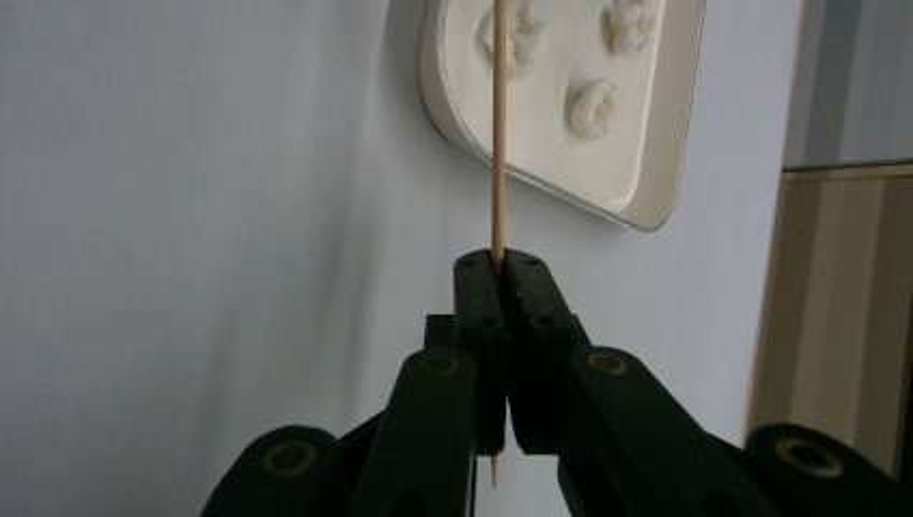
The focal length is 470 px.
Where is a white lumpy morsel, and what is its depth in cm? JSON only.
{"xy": [595, 104], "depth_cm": 17.8}
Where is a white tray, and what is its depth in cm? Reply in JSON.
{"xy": [612, 173], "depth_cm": 20.8}
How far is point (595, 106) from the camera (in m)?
0.178
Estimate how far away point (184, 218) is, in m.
0.098
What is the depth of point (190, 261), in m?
0.099
